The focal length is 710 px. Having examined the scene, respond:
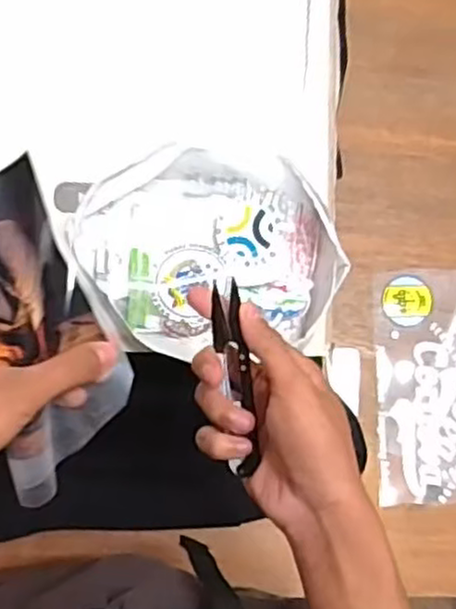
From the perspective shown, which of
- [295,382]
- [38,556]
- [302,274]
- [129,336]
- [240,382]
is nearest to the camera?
[295,382]

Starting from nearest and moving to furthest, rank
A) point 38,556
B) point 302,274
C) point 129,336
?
point 129,336
point 302,274
point 38,556

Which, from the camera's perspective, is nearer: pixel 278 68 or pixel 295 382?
pixel 295 382

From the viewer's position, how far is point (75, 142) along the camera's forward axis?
0.61 metres

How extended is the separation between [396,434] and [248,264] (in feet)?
0.99

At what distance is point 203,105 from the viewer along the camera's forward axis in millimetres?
619

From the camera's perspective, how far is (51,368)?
0.38 meters

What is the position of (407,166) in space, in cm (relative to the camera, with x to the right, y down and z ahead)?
(18.9, -14.2, 81.1)

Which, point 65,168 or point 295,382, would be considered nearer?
point 295,382

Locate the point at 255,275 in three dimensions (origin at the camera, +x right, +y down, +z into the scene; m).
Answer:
(0.021, -0.021, 0.573)

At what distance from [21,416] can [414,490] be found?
0.52 metres

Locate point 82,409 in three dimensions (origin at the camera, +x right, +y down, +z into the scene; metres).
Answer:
(-0.086, 0.062, 0.413)

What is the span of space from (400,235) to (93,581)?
0.51 metres

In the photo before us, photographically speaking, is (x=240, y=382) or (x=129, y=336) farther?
(x=129, y=336)

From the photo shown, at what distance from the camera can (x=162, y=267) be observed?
557 mm

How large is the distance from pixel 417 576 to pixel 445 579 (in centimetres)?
2.9

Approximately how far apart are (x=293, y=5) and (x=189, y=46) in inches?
3.55

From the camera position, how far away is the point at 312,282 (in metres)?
0.58

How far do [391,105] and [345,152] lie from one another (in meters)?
0.07

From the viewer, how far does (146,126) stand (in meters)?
0.61

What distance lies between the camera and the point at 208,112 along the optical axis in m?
0.62

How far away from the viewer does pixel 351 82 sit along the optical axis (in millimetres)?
810

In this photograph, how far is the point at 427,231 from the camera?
0.81 metres
